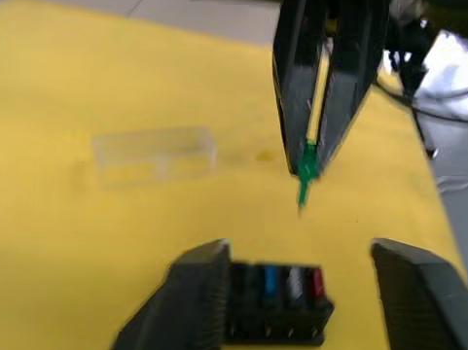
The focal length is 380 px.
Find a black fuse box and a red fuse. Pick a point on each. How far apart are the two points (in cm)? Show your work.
Black fuse box: pixel (278, 302), depth ≈ 21.4 cm
Red fuse: pixel (317, 276), depth ≈ 22.5 cm
Gap in the image plane ≈ 2.7 cm
Depth gap = 22.5 - 21.4 = 1.1 cm
Straight-line distance = √(gap in the image plane² + depth gap²) = √(2.7² + 1.1²) = 2.9 cm
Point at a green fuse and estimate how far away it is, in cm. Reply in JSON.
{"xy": [308, 163], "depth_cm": 10.2}
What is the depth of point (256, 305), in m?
0.211
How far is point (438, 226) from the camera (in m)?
0.328
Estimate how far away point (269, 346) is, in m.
0.227
